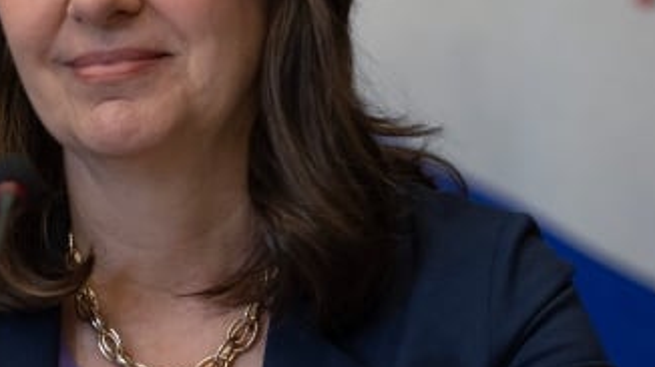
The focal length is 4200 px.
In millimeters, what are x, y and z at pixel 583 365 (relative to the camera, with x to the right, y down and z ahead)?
(218, 155, 3581)

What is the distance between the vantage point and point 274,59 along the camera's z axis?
3841mm

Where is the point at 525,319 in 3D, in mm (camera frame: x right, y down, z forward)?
(172, 119, 3655)

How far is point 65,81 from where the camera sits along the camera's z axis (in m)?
3.62

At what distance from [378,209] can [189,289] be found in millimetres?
189

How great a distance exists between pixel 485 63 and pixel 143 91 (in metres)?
1.84

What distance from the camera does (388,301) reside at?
3794mm

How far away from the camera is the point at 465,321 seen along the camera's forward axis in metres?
3.69

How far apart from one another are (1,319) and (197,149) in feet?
0.77

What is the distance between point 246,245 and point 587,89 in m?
1.59

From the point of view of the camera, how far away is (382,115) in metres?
4.22

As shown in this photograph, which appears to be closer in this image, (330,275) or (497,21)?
(330,275)

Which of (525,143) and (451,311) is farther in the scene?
(525,143)

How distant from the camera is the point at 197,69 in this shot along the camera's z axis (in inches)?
143

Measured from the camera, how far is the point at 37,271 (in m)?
3.81

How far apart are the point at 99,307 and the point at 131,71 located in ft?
1.17

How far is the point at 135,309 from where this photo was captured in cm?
386

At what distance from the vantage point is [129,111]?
3586 mm

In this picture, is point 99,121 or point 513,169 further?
point 513,169

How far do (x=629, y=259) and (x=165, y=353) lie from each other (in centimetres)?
168

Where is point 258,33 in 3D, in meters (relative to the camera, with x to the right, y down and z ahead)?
(-0.06, -0.14, 3.80)
